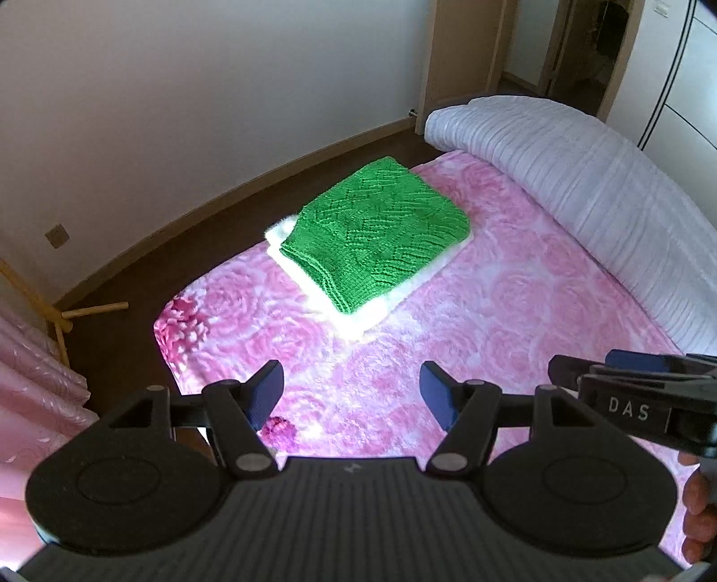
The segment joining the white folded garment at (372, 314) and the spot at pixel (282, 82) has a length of 1.104m.
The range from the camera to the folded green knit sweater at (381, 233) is 0.518m.
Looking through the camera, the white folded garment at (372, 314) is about 0.495m away.
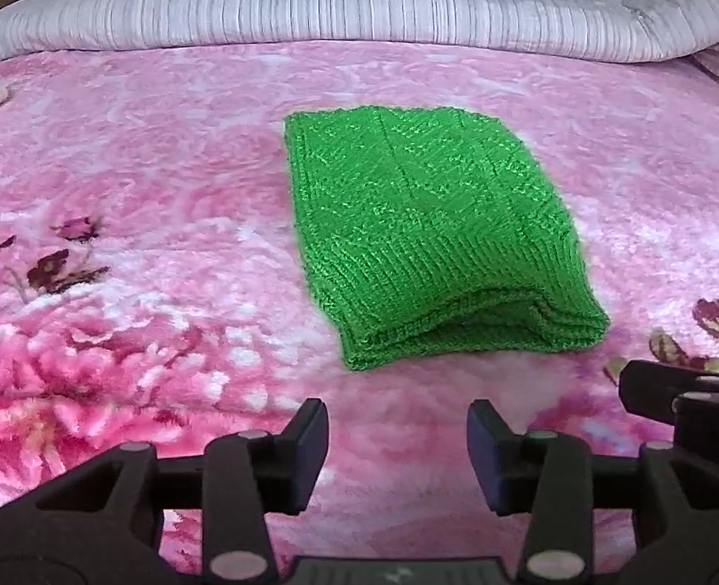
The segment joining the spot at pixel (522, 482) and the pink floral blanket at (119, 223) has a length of 0.394m.
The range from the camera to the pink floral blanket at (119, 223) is 0.405m.
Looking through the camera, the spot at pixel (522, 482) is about 0.091m away.
